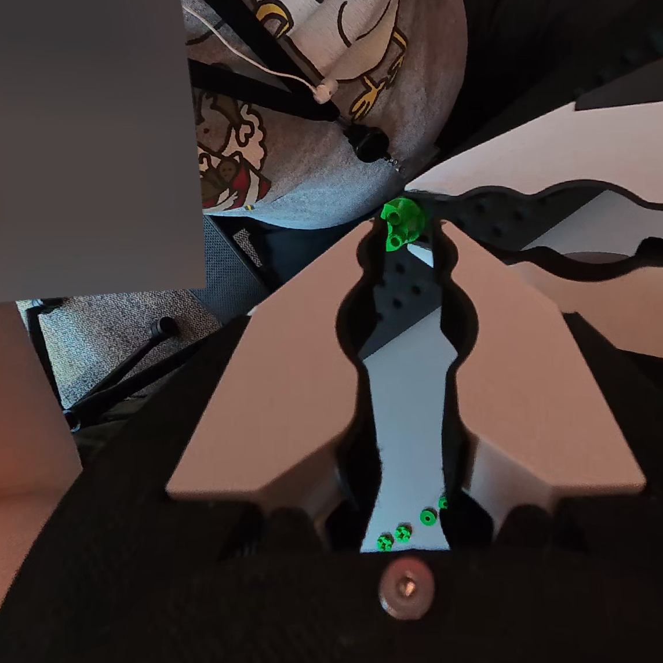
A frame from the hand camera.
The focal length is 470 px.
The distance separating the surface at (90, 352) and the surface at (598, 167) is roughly 65.2 inches.
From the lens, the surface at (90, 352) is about 62.0 inches away.
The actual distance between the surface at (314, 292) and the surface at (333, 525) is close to 13.3 inches.
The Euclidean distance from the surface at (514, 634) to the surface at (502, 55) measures 20.3 inches.
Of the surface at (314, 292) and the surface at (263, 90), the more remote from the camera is the surface at (263, 90).
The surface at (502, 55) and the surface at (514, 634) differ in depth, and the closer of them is the surface at (514, 634).
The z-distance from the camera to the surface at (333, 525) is 15.8 inches.
